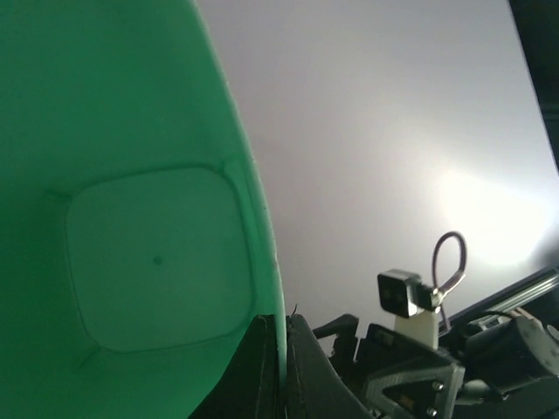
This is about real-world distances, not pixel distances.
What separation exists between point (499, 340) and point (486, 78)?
1.743ft

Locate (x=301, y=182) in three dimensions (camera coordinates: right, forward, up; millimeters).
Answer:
(45, 652, 59)

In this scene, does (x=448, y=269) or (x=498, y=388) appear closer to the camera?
(x=498, y=388)

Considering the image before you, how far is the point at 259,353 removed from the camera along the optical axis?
0.070 metres

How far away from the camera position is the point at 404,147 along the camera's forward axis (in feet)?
2.166

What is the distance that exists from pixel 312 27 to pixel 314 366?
2.095 ft

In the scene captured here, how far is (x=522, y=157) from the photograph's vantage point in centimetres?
70.1

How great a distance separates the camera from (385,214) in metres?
0.688

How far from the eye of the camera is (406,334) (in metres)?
0.346

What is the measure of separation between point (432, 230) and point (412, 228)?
0.045 meters

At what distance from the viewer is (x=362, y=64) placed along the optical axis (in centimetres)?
61.6

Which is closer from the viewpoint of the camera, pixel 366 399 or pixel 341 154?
pixel 366 399

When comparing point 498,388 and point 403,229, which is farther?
point 403,229

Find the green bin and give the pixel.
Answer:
[132,175]

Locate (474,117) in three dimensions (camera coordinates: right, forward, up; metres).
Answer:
(0.385, 0.665, 0.188)

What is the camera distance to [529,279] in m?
0.774

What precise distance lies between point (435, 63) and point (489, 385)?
1.781ft

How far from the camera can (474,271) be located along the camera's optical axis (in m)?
0.745
